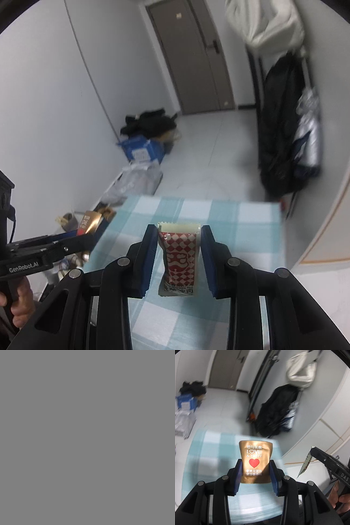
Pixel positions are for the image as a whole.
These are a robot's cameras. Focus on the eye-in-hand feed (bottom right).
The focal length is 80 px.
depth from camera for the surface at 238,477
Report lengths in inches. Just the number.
3.4
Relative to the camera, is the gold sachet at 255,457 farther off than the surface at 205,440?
nope
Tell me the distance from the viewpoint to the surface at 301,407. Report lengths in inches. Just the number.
19.0
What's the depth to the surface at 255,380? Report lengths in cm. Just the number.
173.4
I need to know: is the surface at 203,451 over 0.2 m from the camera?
yep
